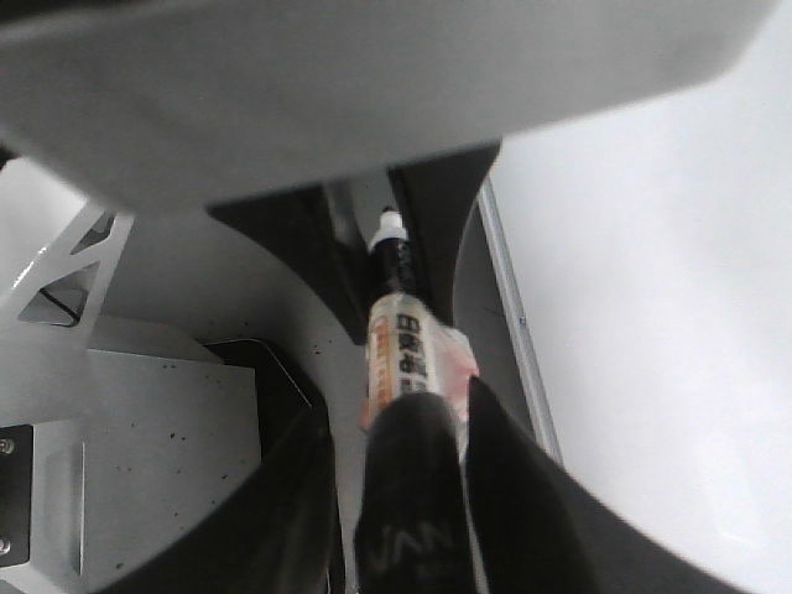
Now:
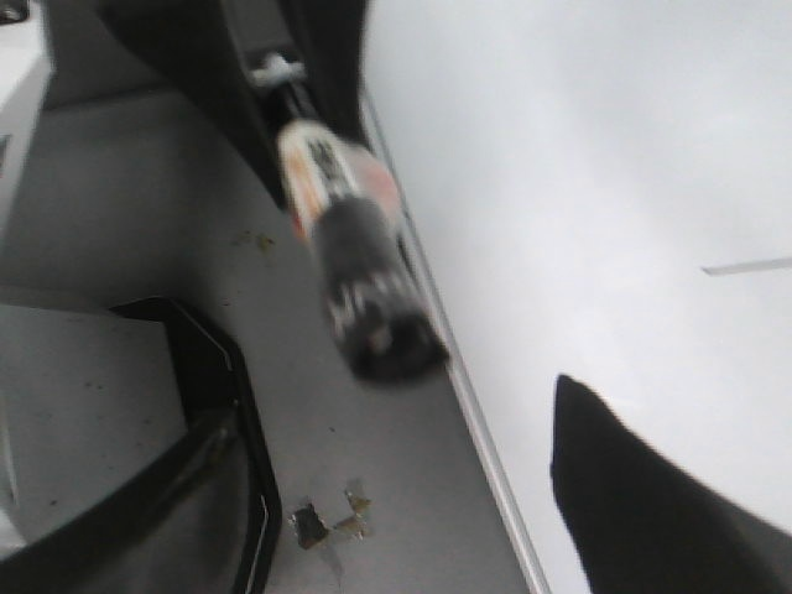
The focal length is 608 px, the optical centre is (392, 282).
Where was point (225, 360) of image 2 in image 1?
[308, 413]
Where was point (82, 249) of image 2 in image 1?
[189, 280]
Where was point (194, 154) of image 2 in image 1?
hidden
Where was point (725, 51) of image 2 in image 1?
out of view
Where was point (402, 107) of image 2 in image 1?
[537, 199]
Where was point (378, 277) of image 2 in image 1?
moved
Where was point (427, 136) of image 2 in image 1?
[563, 236]
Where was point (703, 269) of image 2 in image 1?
out of view
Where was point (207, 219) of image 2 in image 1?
hidden
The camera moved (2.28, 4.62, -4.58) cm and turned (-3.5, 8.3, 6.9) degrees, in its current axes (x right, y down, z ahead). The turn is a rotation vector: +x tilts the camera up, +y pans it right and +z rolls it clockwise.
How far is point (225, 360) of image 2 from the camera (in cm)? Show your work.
Match in image 1: (308, 413)
Lens distortion: small
With the camera's turn undone = (308, 413) rotated by (3.5, -8.3, -6.9) degrees = (232, 392)
Parallax in y = 392 - 360 = 32 px
Pixels from centre = 392 - 282 = 110 px
Depth = (focal length × move down - pixels from centre × move ahead) / parallax = (608 × 4.62 - 110 × (-4.58)) / 32 = (2808.96 - (-503.8)) / 32 = 3312.76 / 32 = 103.5 cm
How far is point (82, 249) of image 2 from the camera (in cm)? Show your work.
Match in image 1: (189, 280)
Lens distortion: small
With the camera's turn undone = (189, 280) rotated by (3.5, -8.3, -6.9) degrees = (84, 273)
Parallax in y = 273 - 249 = 24 px
Pixels from centre = 273 - 282 = -9 px
Depth = (focal length × move down - pixels from centre × move ahead) / parallax = (608 × 4.62 - (-9) × (-4.58)) / 24 = (2808.96 - 41.22) / 24 = 2767.74 / 24 = 115.3 cm
